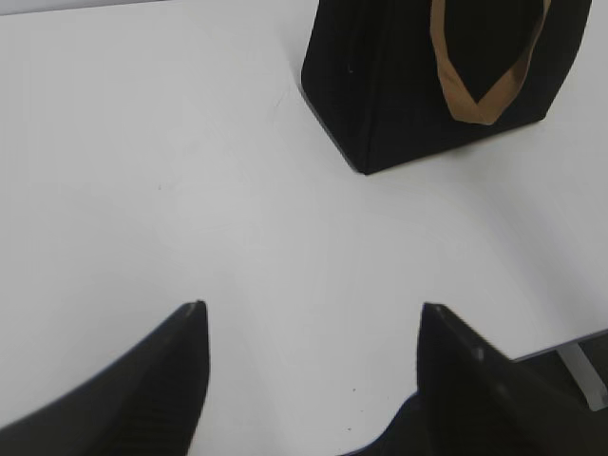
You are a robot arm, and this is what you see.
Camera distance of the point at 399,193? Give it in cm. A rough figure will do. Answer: Roughly 46 centimeters
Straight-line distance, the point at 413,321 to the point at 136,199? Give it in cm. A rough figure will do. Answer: Roughly 27 centimeters
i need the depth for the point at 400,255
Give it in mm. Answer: Roughly 414 millimeters
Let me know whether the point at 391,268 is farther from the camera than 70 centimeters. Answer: Nope
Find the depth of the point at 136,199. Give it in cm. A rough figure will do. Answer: Roughly 43 centimeters
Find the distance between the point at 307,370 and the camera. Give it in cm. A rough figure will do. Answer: Roughly 35 centimeters
